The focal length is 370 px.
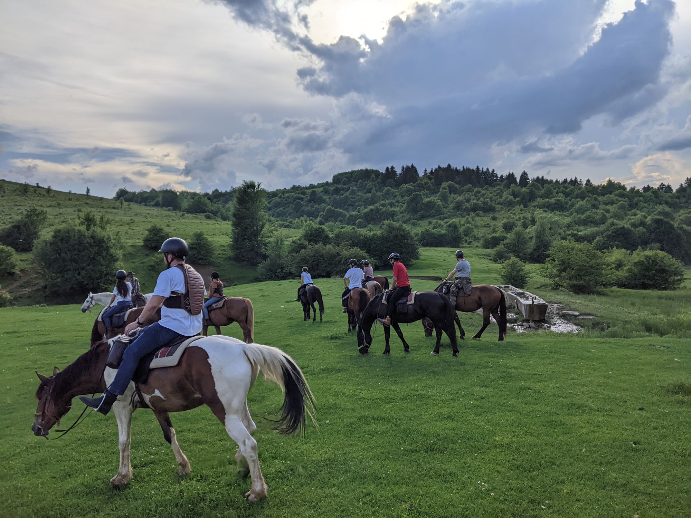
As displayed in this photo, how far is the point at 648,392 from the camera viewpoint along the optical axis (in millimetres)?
8047

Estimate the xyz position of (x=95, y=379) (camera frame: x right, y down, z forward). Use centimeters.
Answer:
(-366, 177, 538)

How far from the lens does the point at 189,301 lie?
16.4ft

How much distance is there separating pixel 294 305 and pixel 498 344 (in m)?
13.7

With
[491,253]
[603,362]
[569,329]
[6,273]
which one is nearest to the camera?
[603,362]

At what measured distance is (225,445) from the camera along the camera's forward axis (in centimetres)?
622

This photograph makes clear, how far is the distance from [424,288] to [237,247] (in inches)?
1565

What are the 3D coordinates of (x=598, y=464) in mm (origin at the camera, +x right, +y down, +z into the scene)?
(3759, 3056, 5449)

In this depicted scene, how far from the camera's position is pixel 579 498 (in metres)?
4.73

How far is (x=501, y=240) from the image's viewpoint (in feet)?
235

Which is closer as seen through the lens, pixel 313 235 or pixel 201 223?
pixel 313 235

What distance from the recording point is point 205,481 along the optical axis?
204 inches

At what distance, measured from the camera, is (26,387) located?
980 centimetres

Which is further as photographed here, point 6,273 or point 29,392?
point 6,273

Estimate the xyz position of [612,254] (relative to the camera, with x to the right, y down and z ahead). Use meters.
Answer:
(30.21, -0.53, 41.47)

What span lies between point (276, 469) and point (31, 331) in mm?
18039

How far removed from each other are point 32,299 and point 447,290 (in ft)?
144

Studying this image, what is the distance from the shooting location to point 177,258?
5.03 m

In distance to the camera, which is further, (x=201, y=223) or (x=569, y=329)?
(x=201, y=223)

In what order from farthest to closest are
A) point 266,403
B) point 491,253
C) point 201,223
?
point 201,223 → point 491,253 → point 266,403

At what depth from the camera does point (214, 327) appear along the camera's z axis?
17.7 metres

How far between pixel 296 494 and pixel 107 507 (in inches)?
96.6

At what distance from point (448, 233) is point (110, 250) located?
61984 mm
